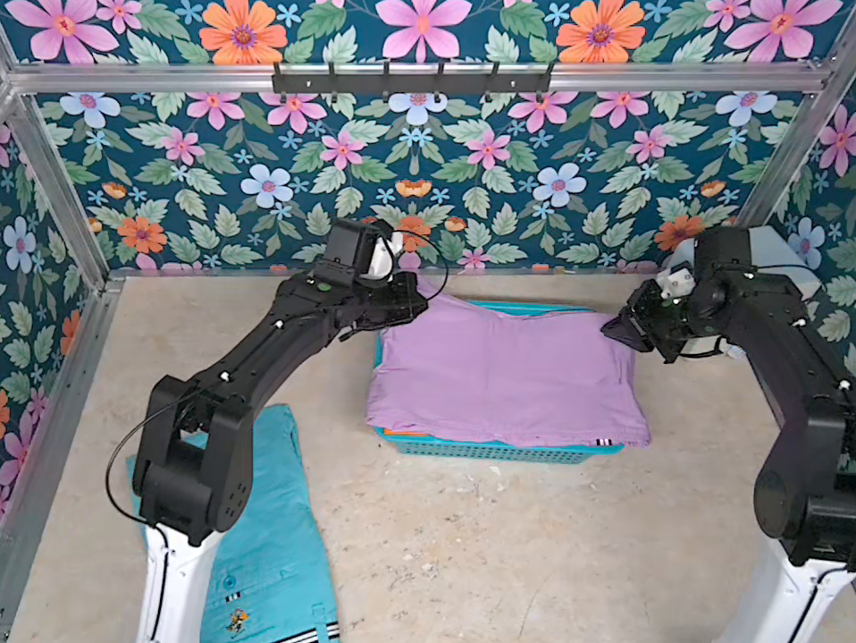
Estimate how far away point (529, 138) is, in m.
1.05
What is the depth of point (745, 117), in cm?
102.1
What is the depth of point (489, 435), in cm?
88.0
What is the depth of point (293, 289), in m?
0.74
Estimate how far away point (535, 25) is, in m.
0.91
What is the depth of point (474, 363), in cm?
98.1
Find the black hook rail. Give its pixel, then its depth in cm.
(331, 83), 94.3 cm
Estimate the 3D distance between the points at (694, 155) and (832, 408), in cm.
66.8
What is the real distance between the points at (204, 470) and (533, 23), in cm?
74.3
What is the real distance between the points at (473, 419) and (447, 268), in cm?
44.5
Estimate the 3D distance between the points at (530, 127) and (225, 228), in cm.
55.8
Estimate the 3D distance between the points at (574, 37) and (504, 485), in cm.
64.7
